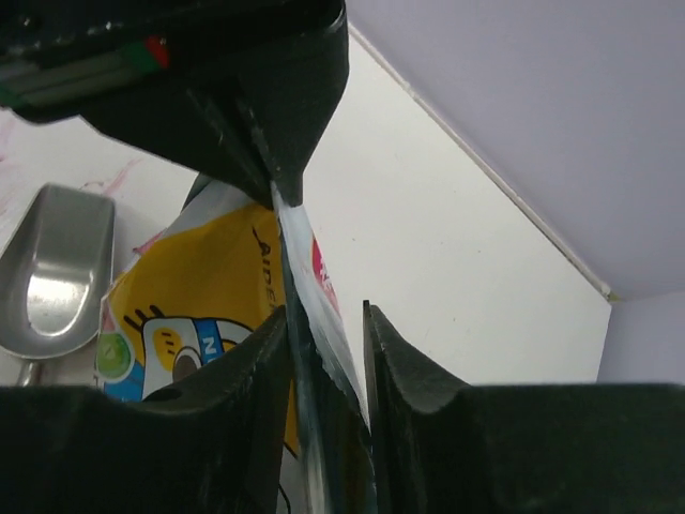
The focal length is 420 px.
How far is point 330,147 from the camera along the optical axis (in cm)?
52.4

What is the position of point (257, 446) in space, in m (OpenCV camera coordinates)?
(-0.017, 0.036, 0.081)

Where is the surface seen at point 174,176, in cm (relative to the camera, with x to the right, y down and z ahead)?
(-17.1, -8.3, 42.0)

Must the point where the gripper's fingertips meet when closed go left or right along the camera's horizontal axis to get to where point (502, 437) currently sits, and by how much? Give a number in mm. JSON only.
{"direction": "right", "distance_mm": 18}

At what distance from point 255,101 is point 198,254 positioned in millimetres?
109

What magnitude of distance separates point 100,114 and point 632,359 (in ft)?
2.756

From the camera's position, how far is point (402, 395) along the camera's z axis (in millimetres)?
71

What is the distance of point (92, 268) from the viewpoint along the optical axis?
356 mm

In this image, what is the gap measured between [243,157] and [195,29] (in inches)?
1.50

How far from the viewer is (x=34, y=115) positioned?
0.240 ft

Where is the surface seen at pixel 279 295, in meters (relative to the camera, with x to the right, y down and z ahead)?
(-0.026, 0.014, 0.168)

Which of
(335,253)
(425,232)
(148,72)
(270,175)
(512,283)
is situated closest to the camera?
(148,72)

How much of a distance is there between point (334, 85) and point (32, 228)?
0.351 m

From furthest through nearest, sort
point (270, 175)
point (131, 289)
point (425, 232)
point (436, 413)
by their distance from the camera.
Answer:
1. point (425, 232)
2. point (131, 289)
3. point (270, 175)
4. point (436, 413)

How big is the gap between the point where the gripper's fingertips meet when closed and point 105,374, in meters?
0.172

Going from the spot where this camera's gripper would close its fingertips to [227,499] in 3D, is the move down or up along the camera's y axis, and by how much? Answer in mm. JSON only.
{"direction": "down", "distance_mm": 20}

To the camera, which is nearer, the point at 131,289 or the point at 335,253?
the point at 131,289

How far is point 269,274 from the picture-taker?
0.550ft

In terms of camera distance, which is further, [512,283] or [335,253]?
[512,283]

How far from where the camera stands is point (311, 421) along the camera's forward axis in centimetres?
12.2

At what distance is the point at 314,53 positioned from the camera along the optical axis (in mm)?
73

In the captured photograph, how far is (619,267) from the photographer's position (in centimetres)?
72.8

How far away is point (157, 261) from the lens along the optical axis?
190 mm

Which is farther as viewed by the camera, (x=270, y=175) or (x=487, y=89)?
(x=487, y=89)

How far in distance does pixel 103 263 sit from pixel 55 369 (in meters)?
0.093

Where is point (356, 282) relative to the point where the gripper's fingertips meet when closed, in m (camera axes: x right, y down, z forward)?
(0.020, 0.007, 0.350)

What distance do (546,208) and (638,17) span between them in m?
0.312
